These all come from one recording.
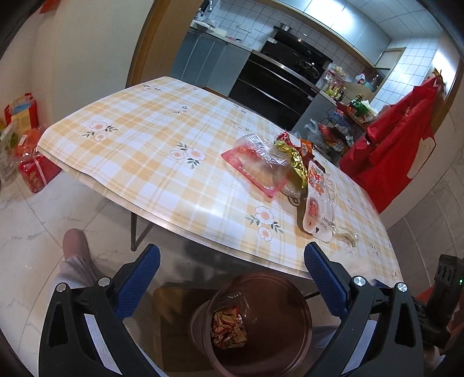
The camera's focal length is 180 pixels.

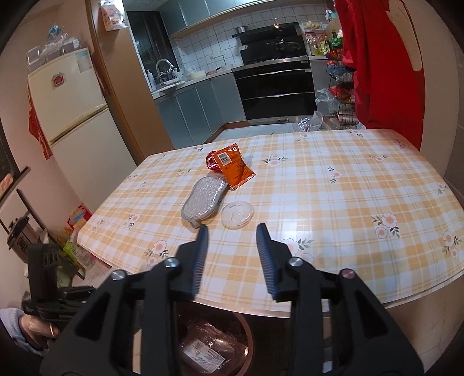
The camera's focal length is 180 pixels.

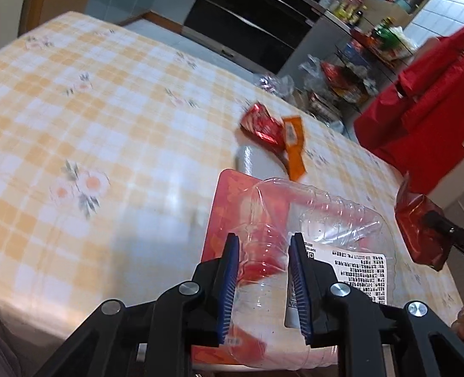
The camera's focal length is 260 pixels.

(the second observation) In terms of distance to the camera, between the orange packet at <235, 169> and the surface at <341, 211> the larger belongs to the orange packet at <235, 169>.
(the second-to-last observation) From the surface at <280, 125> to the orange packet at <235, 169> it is 1785 mm.
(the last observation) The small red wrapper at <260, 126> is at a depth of 444 mm.
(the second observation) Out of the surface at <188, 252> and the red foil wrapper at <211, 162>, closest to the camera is the surface at <188, 252>.
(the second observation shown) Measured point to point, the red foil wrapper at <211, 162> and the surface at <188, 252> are 449 mm apart.
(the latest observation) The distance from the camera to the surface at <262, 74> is 2057 mm.
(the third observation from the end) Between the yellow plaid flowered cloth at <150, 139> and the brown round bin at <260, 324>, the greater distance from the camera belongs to the brown round bin.
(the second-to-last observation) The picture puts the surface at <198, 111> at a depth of 1843 mm.
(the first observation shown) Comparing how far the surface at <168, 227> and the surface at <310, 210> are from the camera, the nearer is the surface at <168, 227>.
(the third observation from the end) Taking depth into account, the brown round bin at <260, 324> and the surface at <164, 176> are 487 mm apart.
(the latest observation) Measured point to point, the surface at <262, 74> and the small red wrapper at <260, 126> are 1840 mm apart.
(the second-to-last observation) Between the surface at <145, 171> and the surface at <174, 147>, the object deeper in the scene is the surface at <174, 147>.
